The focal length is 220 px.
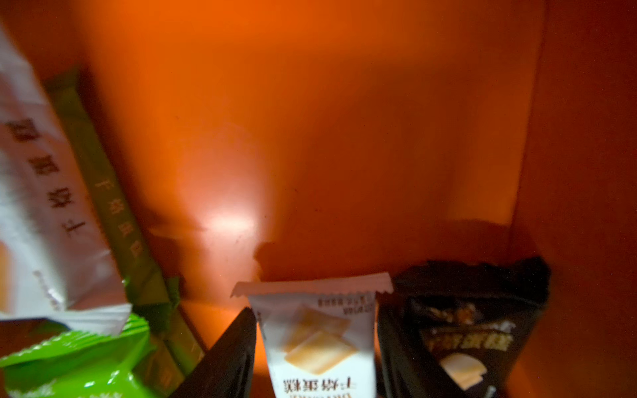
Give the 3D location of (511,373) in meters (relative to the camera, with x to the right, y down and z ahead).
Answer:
(0.079, 0.067, 0.090)

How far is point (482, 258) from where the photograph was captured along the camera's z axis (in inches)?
3.40

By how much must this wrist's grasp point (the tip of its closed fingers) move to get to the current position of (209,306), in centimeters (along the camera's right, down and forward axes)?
(-4.7, -0.4, 0.4)

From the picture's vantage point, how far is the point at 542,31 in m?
0.061

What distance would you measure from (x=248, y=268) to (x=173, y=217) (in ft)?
0.111

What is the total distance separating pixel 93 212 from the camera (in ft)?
0.211

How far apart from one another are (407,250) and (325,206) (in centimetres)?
3.6

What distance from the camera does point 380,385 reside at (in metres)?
0.097

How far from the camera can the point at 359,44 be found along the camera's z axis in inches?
2.51

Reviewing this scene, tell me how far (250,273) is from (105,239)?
48 mm

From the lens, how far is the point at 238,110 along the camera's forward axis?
7.1 cm

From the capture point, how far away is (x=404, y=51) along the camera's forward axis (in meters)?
0.064

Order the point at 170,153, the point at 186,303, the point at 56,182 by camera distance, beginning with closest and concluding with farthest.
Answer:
the point at 56,182 < the point at 170,153 < the point at 186,303

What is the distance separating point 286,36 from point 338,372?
114 millimetres

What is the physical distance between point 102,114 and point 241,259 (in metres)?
0.065

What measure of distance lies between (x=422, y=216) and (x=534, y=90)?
4.7 cm

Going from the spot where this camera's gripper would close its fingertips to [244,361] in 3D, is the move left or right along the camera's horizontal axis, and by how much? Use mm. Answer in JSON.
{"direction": "left", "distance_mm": 24}

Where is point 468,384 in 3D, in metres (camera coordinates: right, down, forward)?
(0.061, 0.070, 0.088)

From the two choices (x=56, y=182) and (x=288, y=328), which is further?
(x=288, y=328)

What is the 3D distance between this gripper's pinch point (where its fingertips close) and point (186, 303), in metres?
0.058

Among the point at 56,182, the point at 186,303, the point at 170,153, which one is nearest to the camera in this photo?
the point at 56,182

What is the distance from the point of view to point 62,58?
0.067 meters

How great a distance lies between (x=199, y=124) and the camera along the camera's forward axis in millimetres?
72

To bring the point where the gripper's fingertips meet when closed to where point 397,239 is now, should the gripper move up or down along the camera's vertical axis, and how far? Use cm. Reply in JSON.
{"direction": "up", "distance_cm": 3.5}

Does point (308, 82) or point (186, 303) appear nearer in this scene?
point (308, 82)

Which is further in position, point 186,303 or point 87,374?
point 186,303

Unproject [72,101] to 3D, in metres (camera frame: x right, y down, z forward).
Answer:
(-0.069, -0.025, 0.064)
